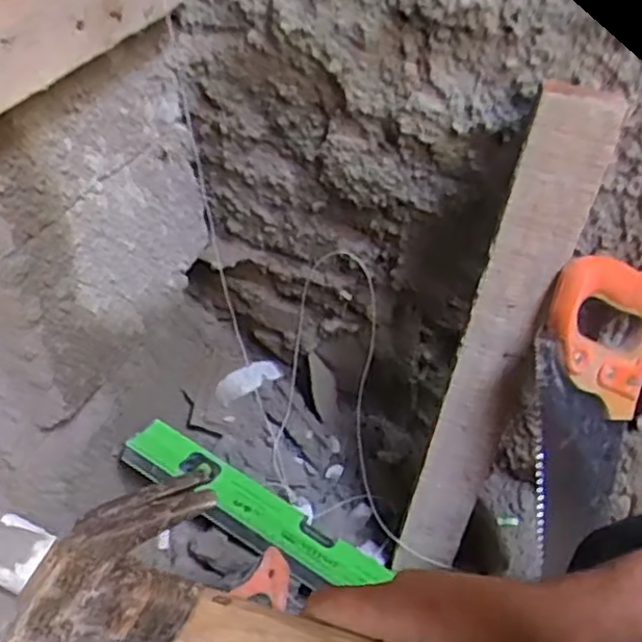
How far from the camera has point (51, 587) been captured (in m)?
0.248

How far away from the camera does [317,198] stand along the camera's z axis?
0.712 m

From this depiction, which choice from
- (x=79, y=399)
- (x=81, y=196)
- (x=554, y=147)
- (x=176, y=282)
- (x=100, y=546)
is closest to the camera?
(x=100, y=546)

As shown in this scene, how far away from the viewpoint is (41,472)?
0.721 meters

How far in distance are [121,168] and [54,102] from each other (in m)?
0.111

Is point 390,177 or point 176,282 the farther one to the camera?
point 176,282

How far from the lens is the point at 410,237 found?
2.243 feet

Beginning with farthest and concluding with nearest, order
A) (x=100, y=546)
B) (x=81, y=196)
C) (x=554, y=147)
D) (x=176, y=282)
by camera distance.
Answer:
1. (x=176, y=282)
2. (x=81, y=196)
3. (x=554, y=147)
4. (x=100, y=546)

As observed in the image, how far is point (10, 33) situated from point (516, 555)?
0.700 m

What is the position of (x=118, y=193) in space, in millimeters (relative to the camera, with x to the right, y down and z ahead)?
(-190, -120, 672)

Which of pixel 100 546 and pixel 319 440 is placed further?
pixel 319 440

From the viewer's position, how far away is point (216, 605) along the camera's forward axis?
0.916 ft

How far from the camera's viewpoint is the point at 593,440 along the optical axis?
0.606m

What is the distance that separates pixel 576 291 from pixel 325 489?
41.6 centimetres

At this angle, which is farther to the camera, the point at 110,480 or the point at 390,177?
the point at 110,480

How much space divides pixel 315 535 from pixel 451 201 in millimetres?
374

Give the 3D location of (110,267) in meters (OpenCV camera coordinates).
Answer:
(-0.203, -0.051, 0.692)

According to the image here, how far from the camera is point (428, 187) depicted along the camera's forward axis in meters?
0.640

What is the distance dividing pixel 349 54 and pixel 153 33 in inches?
6.84

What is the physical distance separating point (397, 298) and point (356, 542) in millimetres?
281

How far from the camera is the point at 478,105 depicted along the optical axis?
0.570 m

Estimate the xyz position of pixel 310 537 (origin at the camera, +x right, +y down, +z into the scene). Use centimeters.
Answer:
(-1.1, 22.8, 75.4)

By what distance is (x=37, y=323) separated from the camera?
2.067 feet
